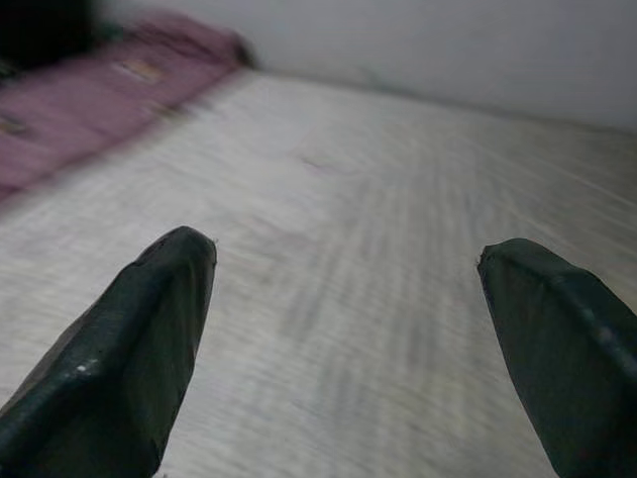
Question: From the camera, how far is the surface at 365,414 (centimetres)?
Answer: That's 45.8 cm.

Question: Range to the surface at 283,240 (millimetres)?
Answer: It's about 686 mm away.

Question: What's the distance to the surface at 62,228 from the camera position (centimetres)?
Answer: 65.6 cm from the camera.

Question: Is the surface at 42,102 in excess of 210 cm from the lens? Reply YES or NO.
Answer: NO

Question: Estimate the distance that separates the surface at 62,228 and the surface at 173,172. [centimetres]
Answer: It comes to 23.5 cm.

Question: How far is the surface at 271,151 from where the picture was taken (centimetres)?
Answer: Roughly 92.9 cm.

